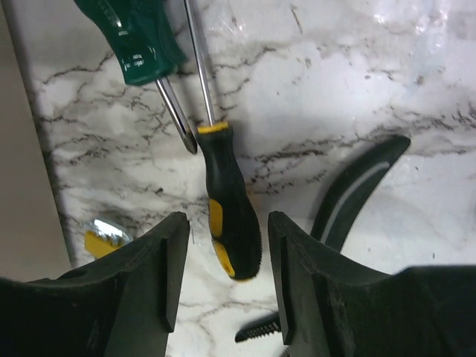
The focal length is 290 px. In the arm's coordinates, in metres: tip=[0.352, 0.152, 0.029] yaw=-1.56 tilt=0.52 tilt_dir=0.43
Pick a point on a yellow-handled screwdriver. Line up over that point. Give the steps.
Yellow-handled screwdriver: at (233, 219)
Spot straight below the gripper: (228, 218)
Error right in the picture ≈ 0.005 m
Error up in the picture ≈ 0.005 m
Picture right, in the arm's axes = (cos(yaw), sin(yaw)) = (cos(-1.56), sin(-1.56)) = (0.011, -1.000)
Picture up, in the arm's axes = (-sin(yaw), cos(yaw)) = (1.000, 0.011)
Move = error right * picture right + error up * picture up = 0.005 * (0.011, -1.000) + 0.005 * (1.000, 0.011) = (0.005, -0.005) m
New position = tip + move = (0.352, 0.152) + (0.005, -0.005) = (0.357, 0.147) m
Length of the move = sqrt(0.005^2 + (-0.005)^2) = 0.007 m
Lined up already (within 0.02 m)? 0.007 < 0.02, so yes
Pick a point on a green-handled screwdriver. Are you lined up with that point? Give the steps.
Green-handled screwdriver: at (134, 26)
Spot straight below the gripper: (228, 218)
Error right in the picture ≈ -0.030 m
Error up in the picture ≈ 0.087 m
Picture right, in the arm's axes = (cos(yaw), sin(yaw)) = (cos(-1.56), sin(-1.56)) = (0.011, -1.000)
Picture up, in the arm's axes = (-sin(yaw), cos(yaw)) = (1.000, 0.011)
Move = error right * picture right + error up * picture up = -0.030 * (0.011, -1.000) + 0.087 * (1.000, 0.011) = (0.087, 0.031) m
New position = tip + move = (0.352, 0.152) + (0.087, 0.031) = (0.439, 0.183) m
Length of the move = sqrt(0.087^2 + 0.031^2) = 0.092 m
Lined up (within 0.02 m)? 0.092 >= 0.02, so no
